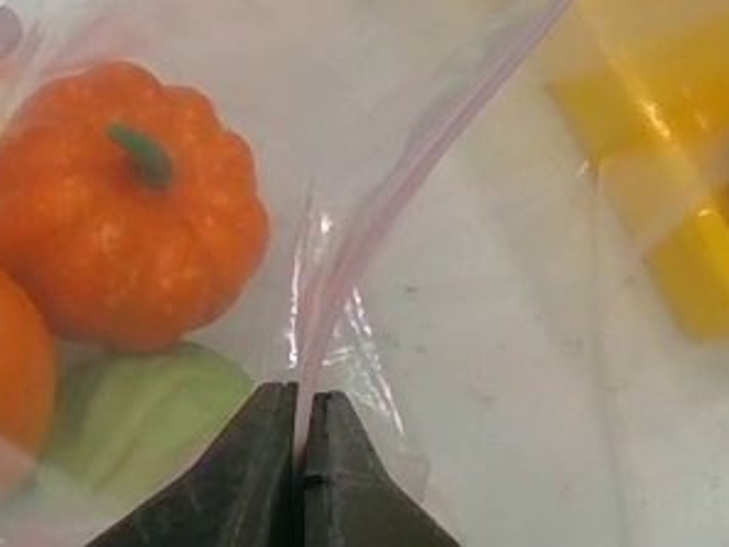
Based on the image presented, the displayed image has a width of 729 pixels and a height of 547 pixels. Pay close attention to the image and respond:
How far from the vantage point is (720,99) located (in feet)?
1.387

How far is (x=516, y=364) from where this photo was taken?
0.412 metres

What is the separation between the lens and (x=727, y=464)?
1.401ft

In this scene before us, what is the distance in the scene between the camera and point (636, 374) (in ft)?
1.394

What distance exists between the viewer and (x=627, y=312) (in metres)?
0.431

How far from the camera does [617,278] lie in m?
0.434

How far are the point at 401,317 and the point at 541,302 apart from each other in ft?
0.192

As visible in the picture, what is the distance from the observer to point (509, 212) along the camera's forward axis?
42.7cm

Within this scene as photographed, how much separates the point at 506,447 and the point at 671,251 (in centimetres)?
9.9

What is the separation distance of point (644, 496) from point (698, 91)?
0.161 m

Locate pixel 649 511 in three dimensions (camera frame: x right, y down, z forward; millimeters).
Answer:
(110, 92, 412)

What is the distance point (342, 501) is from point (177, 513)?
15 mm

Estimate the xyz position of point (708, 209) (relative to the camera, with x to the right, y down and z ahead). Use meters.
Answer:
(0.122, -0.023, 0.381)

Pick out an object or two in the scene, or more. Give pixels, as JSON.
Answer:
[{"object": "zip-top bag", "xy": [413, 55]}]

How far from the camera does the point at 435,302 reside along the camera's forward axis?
0.409m
